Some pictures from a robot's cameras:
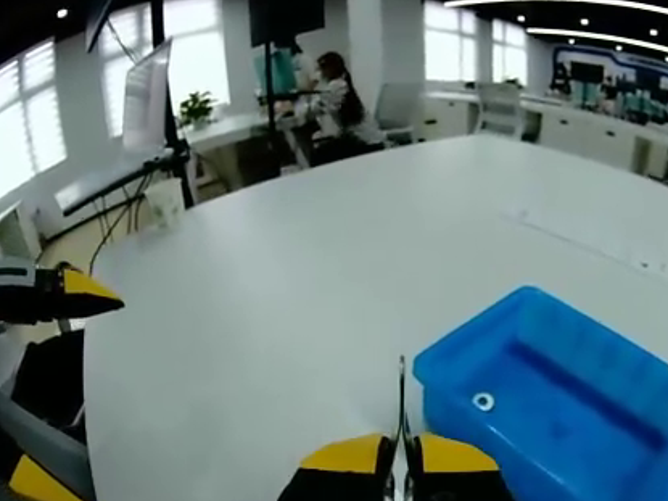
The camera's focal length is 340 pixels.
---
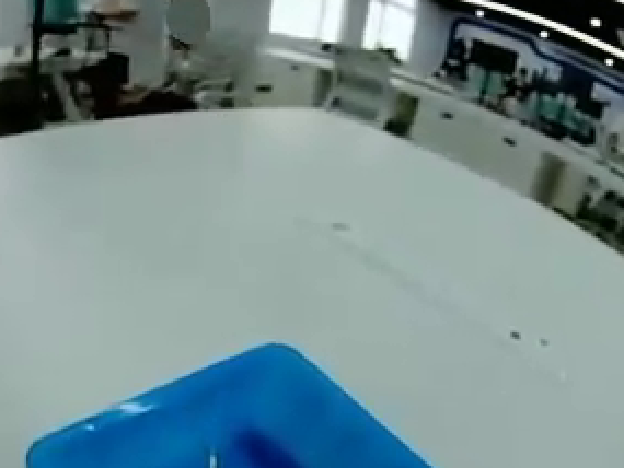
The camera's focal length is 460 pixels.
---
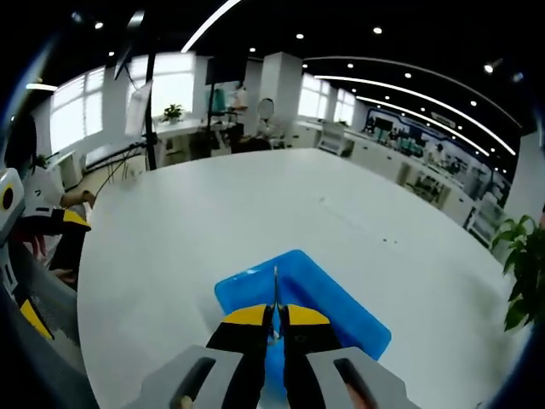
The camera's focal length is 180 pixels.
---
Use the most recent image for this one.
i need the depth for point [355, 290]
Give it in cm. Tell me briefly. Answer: Approximately 24.3 centimetres.
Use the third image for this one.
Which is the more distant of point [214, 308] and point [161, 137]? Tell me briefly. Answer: Probably point [161, 137].
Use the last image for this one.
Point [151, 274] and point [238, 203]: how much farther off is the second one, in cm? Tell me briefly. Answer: Something like 19.3 centimetres.
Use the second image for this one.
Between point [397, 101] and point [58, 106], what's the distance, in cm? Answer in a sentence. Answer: They're about 196.8 centimetres apart.
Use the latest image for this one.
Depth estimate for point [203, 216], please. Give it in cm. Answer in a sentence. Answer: Its depth is about 35.6 centimetres.
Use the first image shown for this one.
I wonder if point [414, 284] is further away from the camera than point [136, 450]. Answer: yes
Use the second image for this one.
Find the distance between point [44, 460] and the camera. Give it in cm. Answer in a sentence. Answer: Point [44, 460] sits about 11.6 centimetres away.
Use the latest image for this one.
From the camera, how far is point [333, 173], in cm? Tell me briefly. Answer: Roughly 68.7 centimetres.
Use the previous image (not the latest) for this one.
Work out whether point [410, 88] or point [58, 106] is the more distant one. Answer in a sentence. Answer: Point [410, 88] sits farther back.
